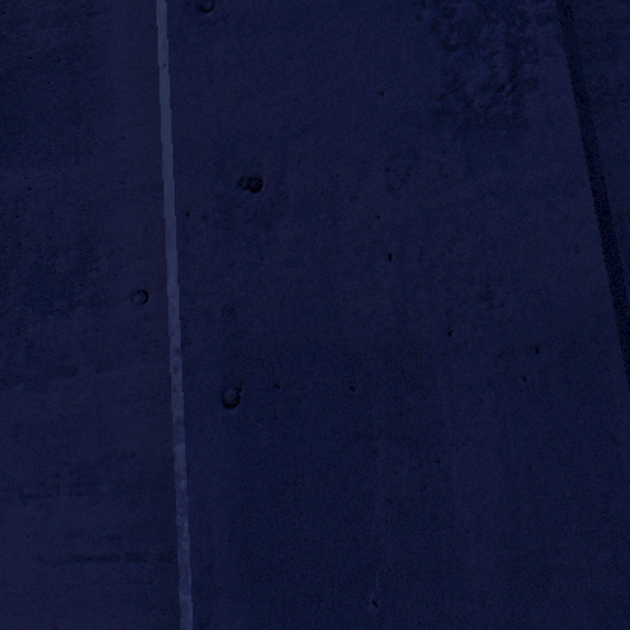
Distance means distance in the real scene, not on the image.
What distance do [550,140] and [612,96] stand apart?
36cm

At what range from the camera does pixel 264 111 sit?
43.4 inches

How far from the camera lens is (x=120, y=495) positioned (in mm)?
1325

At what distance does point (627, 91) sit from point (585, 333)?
67 cm

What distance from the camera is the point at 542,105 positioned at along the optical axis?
102 centimetres

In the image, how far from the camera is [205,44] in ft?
3.72

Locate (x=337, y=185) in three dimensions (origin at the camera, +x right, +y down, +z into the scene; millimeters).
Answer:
(50, -293, 1069)

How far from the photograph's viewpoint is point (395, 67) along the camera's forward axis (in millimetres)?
1065

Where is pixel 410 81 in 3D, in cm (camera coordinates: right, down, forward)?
(21, -53, 106)

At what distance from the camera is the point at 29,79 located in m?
1.44

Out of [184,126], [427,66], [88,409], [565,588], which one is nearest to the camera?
[565,588]

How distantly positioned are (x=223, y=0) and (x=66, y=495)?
1.36m

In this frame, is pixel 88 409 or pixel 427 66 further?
pixel 88 409

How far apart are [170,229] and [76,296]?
437 mm

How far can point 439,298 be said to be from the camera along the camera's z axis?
40.5 inches

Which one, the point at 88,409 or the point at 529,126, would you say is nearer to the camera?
the point at 529,126

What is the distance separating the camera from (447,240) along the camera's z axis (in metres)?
1.03

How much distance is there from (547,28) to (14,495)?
178cm

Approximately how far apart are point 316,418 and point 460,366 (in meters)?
0.32

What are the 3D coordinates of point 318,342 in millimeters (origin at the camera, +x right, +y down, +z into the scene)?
(5, 54, 1059)

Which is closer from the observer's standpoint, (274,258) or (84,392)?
(274,258)

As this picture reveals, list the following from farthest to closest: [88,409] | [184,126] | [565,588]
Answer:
[88,409] → [184,126] → [565,588]

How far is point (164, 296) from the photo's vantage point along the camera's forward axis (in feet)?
4.39
